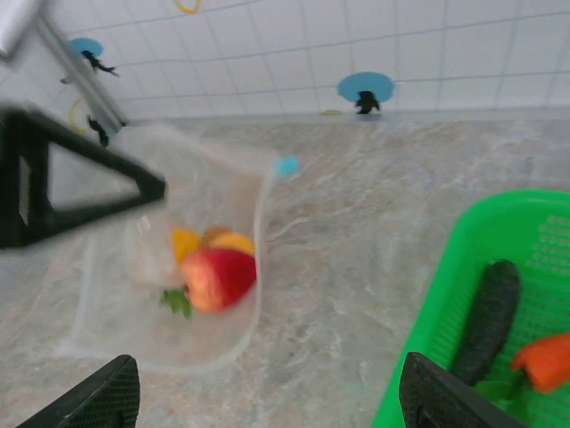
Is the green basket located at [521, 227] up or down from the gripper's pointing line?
Down.
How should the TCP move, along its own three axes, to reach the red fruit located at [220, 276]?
Left: 4.0cm, down: 10.1cm, forward: 20.7cm.
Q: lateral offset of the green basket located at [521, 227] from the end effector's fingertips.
Right: 23.8cm.
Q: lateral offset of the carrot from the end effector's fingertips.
Right: 23.1cm.
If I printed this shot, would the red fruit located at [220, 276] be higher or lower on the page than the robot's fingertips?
Higher.
